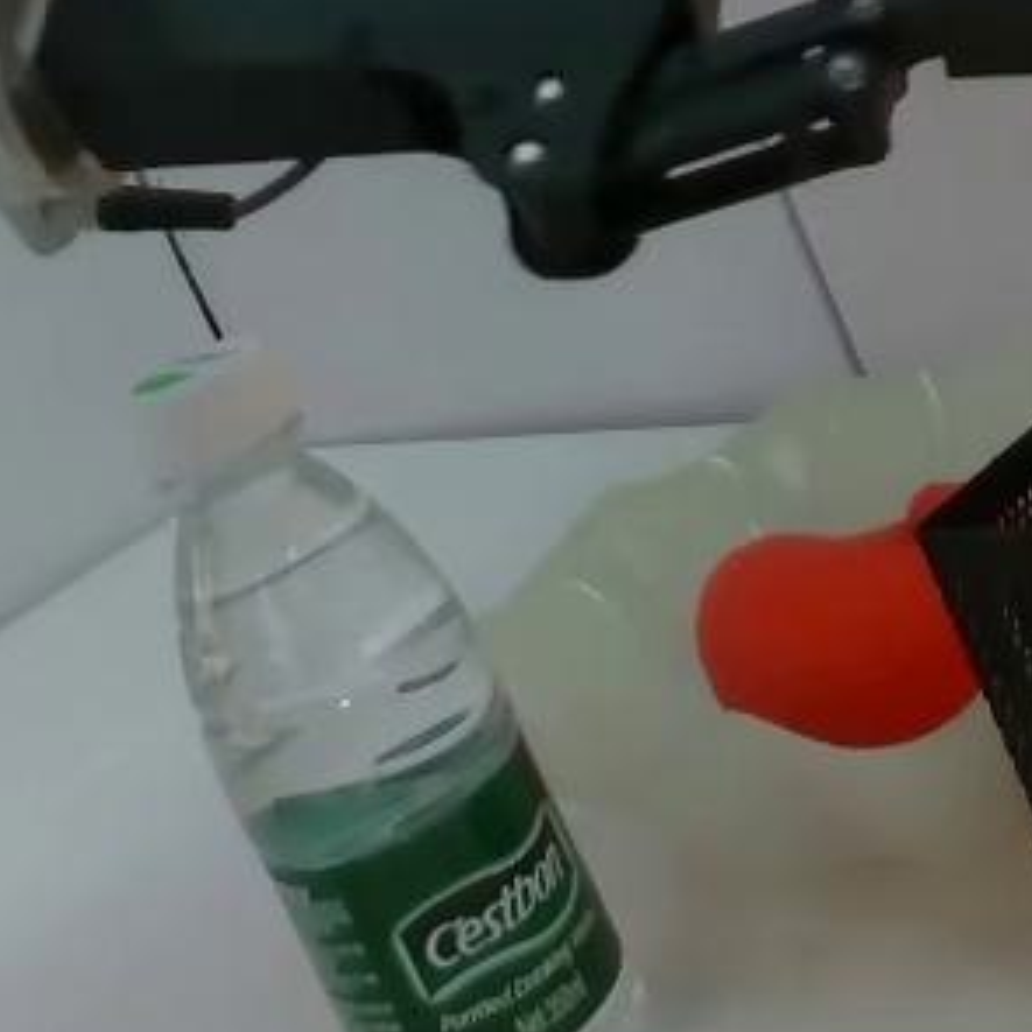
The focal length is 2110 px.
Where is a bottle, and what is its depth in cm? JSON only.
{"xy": [362, 736], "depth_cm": 41.0}
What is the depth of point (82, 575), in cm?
103.2
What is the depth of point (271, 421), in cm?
41.3
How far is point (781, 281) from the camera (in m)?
0.788
